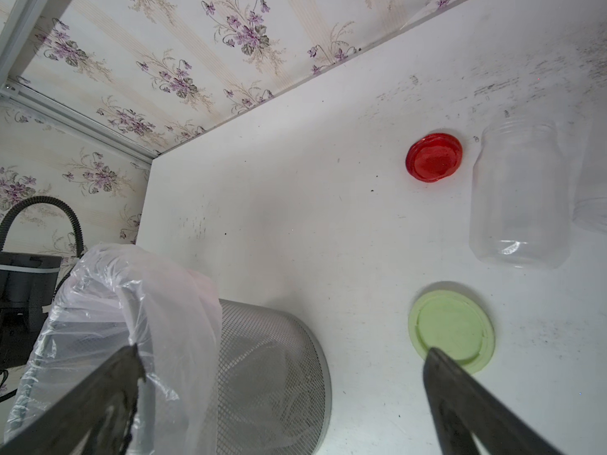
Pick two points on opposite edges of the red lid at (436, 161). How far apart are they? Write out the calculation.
Real span ≈ 5.8 cm
Edge pixels: (424, 137), (444, 177)
Apparent span = √((444 - 424)² + (177 - 137)²) = 45 px
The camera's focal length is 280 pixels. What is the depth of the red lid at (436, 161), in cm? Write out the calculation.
Distance from the camera = focal length × real span / apparent span = 280 × 5.8 / 45 = 36.1 cm
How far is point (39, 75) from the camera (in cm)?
63.2
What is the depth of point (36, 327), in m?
0.329
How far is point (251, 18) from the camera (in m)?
0.496
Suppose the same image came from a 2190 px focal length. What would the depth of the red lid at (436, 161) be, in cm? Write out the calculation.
Distance from the camera = focal length × real span / apparent span = 2190 × 5.8 / 45 = 282.3 cm
